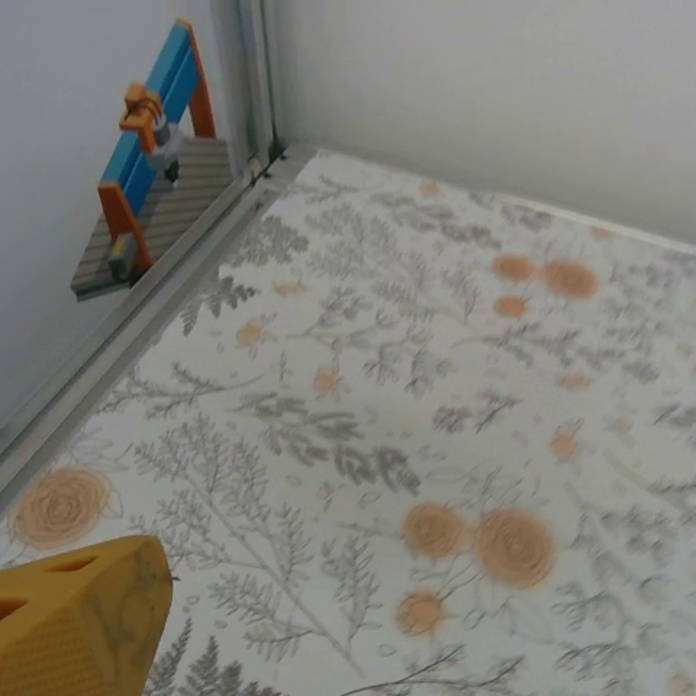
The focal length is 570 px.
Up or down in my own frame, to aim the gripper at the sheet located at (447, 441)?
Down.
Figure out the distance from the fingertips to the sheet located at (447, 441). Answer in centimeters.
~22.2 centimeters.
